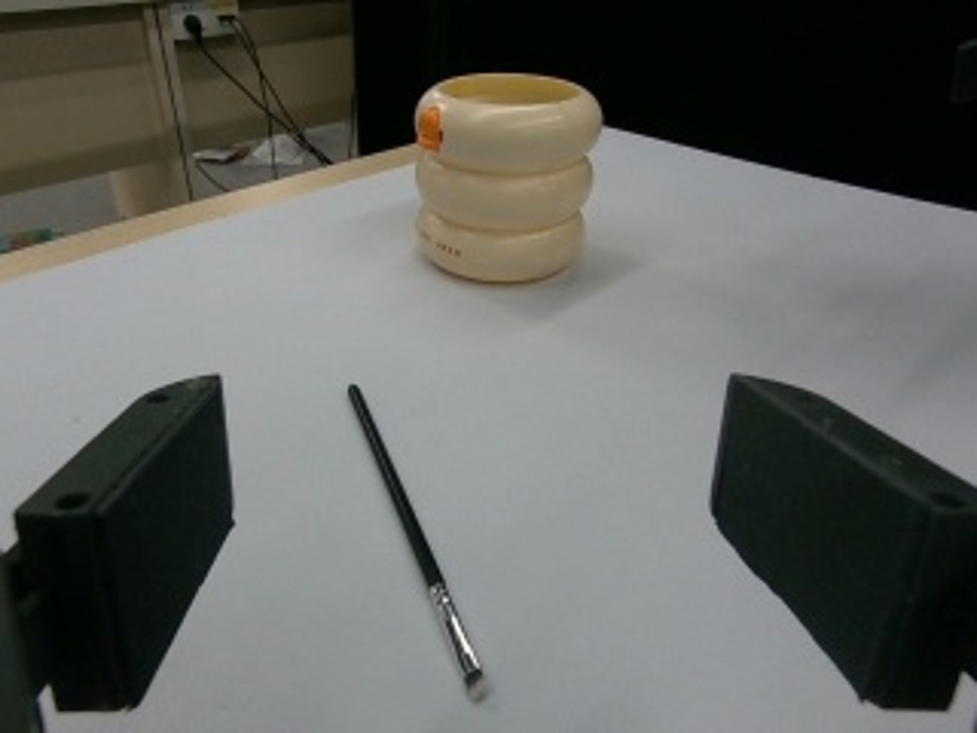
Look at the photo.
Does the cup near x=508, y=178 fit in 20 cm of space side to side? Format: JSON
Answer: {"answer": true}
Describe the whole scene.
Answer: A slim brush with a black handle and a silver metal band lies on a white tabletop between two dark gripper jaws. Behind it stands a cream-colored container shaped like three stacked rings, with a small orange decoration on its side. In the background are a dark area, a light wooden edge, and some cables plugged into an outlet.
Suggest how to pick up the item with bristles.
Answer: Grip it gently by the middle of the handle.
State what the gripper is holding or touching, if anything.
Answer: The gripper is open and isn't holding or touching any object.
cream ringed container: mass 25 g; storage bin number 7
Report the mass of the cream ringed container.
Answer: The cream ringed container has a mass of 25 g.
